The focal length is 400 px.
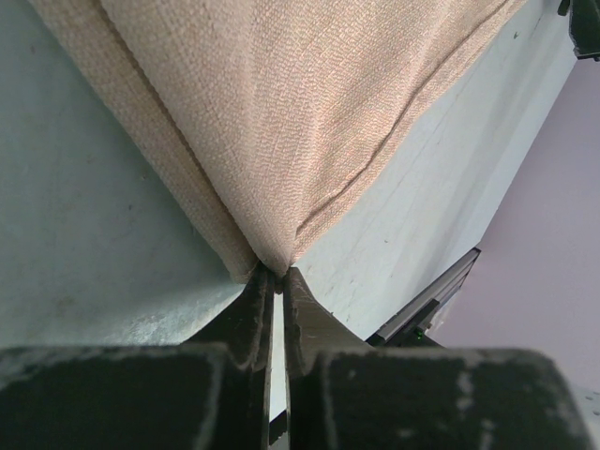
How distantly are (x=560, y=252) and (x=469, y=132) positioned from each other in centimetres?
45.5

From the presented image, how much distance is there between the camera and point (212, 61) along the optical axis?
3.01 inches

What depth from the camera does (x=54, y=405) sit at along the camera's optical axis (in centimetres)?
3.1

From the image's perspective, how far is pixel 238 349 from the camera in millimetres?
74

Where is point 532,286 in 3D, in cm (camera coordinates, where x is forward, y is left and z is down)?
(66.4, -37.8, 10.0)

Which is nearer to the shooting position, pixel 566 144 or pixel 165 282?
pixel 165 282

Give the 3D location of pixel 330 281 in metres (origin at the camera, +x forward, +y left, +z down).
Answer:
(0.216, -0.016, 0.030)

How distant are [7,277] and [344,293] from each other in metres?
0.191

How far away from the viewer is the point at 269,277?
12.9 cm

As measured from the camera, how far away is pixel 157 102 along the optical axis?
0.077m

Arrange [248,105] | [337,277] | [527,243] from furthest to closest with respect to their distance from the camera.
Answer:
[527,243] → [337,277] → [248,105]

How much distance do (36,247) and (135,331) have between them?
1.71 inches

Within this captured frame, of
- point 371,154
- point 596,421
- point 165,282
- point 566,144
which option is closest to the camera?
point 165,282

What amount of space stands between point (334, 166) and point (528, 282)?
64.5 centimetres

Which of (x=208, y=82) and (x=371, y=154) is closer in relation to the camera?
(x=208, y=82)

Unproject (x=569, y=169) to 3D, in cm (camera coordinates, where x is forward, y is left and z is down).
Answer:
(60.5, -39.7, -8.2)

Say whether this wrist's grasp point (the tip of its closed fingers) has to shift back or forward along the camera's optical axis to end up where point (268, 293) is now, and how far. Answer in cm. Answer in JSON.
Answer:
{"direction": "back", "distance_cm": 3.5}

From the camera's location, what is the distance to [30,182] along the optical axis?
0.071m

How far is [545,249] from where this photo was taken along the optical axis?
64.3cm

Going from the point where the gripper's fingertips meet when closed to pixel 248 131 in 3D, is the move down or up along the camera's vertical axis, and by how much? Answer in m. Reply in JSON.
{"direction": "up", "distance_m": 0.040}

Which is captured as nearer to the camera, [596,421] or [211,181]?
[211,181]

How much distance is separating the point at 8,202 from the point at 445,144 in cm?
24.5

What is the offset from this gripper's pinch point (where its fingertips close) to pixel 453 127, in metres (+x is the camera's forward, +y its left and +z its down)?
(0.106, -0.103, -0.080)

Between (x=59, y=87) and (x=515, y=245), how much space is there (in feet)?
2.366

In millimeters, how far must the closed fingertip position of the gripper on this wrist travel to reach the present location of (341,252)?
65

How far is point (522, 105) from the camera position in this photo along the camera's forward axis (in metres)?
0.395

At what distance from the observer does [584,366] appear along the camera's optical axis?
635mm
